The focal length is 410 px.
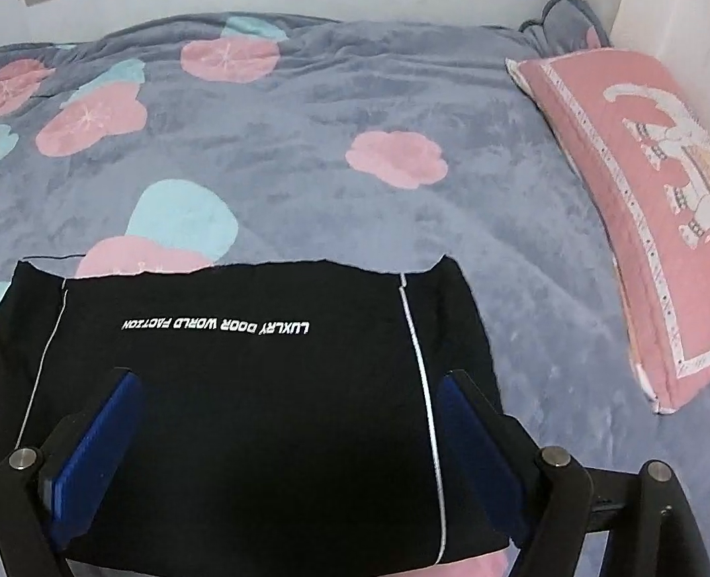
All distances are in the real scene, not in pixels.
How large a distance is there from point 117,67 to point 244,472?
84.3 centimetres

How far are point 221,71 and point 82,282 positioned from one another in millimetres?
530

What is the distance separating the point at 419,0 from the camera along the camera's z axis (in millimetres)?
779

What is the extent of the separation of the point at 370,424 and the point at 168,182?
44.8cm

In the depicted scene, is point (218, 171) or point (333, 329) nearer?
point (333, 329)

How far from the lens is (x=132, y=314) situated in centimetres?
35.0

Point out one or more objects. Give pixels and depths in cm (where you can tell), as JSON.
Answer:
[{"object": "grey flowered blanket", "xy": [328, 139], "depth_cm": 61.9}, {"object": "pink pillow", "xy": [679, 219]}, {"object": "black garment", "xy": [242, 417], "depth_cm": 31.8}]

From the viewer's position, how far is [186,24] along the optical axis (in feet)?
2.427

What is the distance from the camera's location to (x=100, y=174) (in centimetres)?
53.4

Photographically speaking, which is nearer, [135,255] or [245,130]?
[135,255]

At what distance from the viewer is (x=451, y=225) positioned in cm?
54.4

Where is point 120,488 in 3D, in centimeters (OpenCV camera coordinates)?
(-18.9, 17.4, 27.5)

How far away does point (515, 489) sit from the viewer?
7.2 cm

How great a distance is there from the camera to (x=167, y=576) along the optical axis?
254 millimetres

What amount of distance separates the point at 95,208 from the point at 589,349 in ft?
2.299

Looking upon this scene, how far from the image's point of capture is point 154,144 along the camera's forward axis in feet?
1.904

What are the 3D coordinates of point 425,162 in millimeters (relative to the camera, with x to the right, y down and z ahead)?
(111, -190, 603)

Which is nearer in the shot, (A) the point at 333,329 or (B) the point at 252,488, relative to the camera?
(B) the point at 252,488
